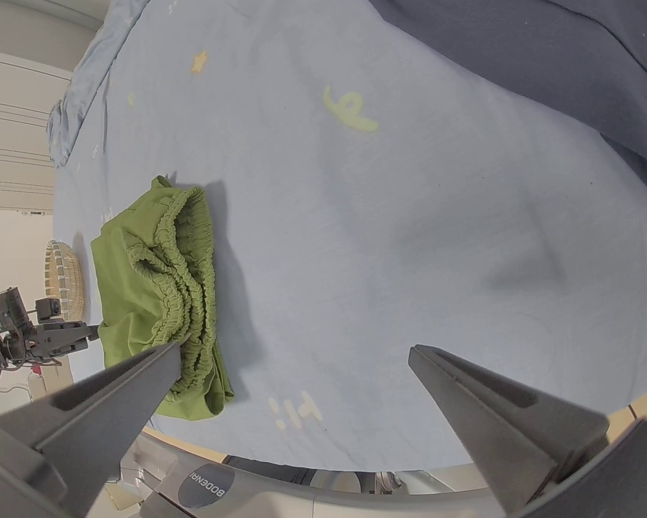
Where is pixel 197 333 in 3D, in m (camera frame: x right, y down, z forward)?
(-0.105, 0.066, 0.195)

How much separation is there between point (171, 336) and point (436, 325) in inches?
7.79

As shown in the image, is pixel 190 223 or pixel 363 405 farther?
pixel 190 223

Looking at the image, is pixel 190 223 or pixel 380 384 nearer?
pixel 380 384

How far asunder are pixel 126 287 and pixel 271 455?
243 mm

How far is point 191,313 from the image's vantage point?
0.641 ft

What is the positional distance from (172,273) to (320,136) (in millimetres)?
164

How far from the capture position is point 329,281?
0.561 ft

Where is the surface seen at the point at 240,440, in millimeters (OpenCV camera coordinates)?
(-80, 192, 225)

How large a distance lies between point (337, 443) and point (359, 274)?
0.135 metres

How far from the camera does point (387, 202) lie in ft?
0.490

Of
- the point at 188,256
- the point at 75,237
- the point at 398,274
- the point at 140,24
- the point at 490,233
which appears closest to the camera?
the point at 490,233

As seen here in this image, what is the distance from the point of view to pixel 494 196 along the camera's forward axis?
4.80 inches

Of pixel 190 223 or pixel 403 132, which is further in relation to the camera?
pixel 190 223

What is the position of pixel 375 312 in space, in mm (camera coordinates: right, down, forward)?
(33, 34, 158)

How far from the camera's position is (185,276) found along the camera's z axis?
7.55 inches

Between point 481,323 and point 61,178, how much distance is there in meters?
1.419

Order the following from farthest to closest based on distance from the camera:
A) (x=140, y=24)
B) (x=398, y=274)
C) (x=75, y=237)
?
(x=75, y=237) > (x=140, y=24) > (x=398, y=274)

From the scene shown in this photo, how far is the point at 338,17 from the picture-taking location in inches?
5.80

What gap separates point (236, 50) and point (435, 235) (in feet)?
0.851

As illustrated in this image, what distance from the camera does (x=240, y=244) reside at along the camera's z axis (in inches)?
8.12

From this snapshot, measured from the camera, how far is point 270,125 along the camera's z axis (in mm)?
184

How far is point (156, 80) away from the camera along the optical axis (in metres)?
0.277
